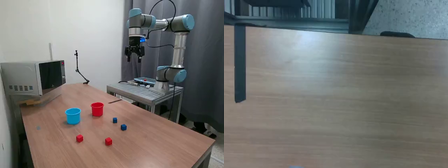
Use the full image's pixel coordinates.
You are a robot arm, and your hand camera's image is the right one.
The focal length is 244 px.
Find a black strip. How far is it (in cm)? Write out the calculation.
Location: (239, 64)
Endpoints: (239, 25), (239, 102)
Size in pixels = 102 − 25 = 77 px
Actual size ≈ 15.6 cm
Distance = focal length × actual size / size in pixels = 244 × 15.6 / 77 = 49.4 cm
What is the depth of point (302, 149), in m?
0.535
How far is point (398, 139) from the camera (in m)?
0.536
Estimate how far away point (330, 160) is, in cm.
54.0
